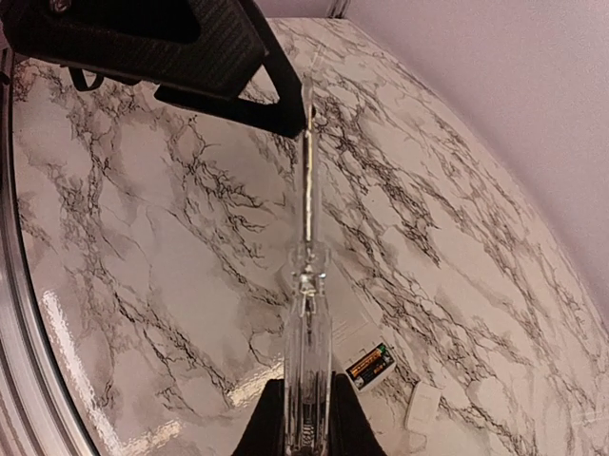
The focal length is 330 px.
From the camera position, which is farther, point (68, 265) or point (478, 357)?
point (478, 357)

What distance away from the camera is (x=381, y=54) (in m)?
0.614

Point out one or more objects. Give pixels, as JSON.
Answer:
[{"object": "clear-handled screwdriver", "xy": [306, 285]}]

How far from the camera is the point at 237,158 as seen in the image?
0.351 meters

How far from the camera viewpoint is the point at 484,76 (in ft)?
1.710

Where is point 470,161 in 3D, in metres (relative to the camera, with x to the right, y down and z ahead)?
(0.295, -0.109, 0.499)

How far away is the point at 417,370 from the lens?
28.3cm

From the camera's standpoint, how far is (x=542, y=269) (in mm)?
425

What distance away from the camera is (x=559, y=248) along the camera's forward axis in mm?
474

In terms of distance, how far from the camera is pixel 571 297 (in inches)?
16.46

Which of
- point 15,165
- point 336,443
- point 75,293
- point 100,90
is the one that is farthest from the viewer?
point 100,90

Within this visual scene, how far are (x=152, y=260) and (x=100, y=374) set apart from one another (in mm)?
108

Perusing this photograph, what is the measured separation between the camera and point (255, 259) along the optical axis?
29.5 cm

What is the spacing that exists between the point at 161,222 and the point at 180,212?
2.1 cm

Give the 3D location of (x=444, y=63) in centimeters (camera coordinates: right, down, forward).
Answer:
(30.7, -33.8, 57.8)

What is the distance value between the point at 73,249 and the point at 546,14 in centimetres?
75.0

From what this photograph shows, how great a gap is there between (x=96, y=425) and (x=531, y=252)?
0.593 metres

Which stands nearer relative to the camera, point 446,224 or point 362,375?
point 362,375
